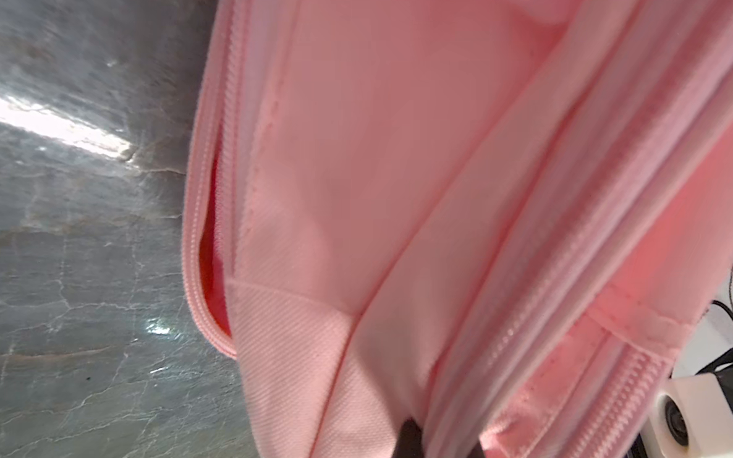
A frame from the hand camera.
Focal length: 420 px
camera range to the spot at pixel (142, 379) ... 23 centimeters
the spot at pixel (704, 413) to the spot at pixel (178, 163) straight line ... 22 centimeters
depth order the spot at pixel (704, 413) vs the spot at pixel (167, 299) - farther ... the spot at pixel (167, 299)
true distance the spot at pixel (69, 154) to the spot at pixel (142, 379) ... 14 centimeters
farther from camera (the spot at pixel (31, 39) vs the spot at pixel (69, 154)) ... the spot at pixel (69, 154)
